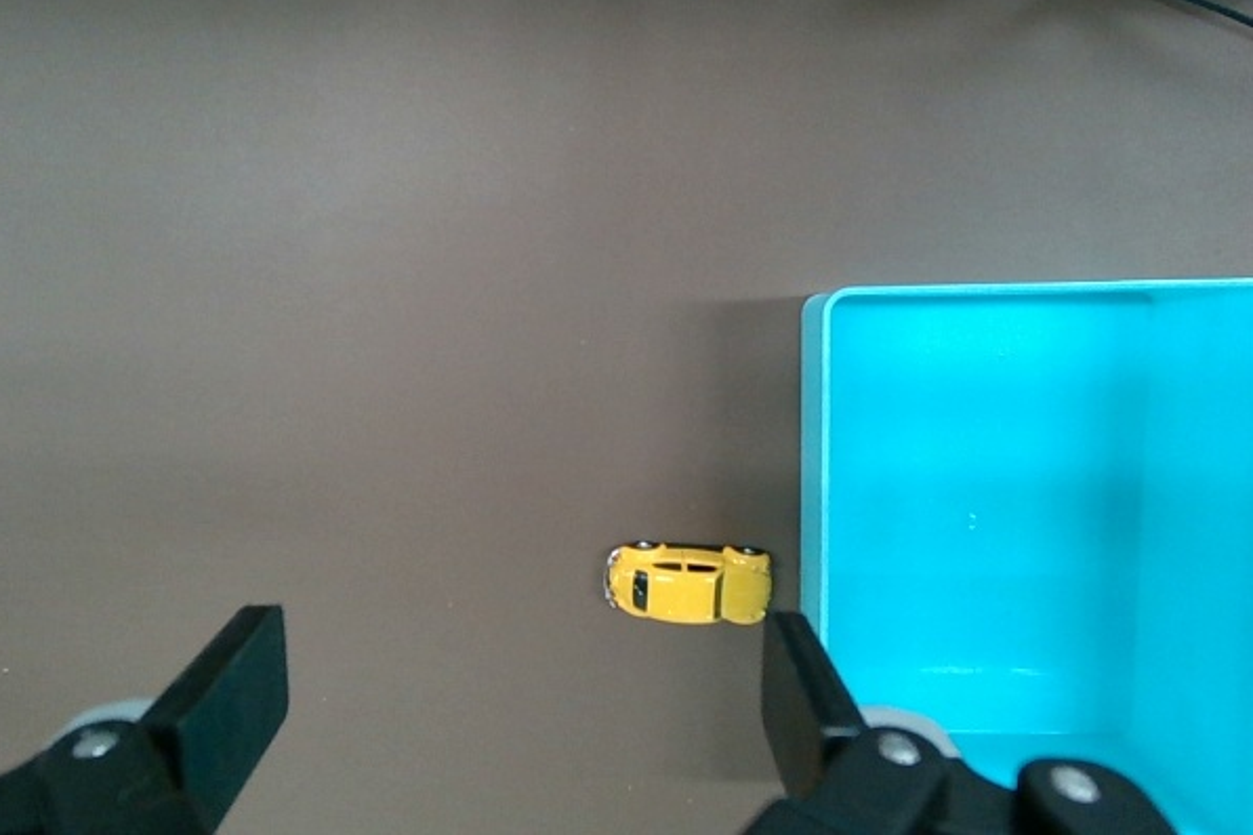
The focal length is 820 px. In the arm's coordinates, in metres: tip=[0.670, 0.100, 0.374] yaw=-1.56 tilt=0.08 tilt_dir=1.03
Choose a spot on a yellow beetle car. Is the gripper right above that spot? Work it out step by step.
Yellow beetle car: pixel (686, 583)
Going straight down, the gripper lands at: (604, 382)
Error right in the picture ≈ 0.052 m
Error up in the picture ≈ -0.125 m
Picture right, in the arm's axes = (cos(yaw), sin(yaw)) = (cos(-1.56), sin(-1.56)) = (0.011, -1.000)
Picture up, in the arm's axes = (-sin(yaw), cos(yaw)) = (1.000, 0.011)
Move = error right × picture right + error up × picture up = 0.052 × (0.011, -1.000) + (-0.125) × (1.000, 0.011) = (-0.124, -0.053) m
Goal = tip + move = (0.670, 0.100) + (-0.124, -0.053) = (0.546, 0.047) m
Distance to move = √((-0.124)² + (-0.053)²) = 0.135 m
Lined up (within 0.02 m)? 0.135 ≥ 0.02, so no
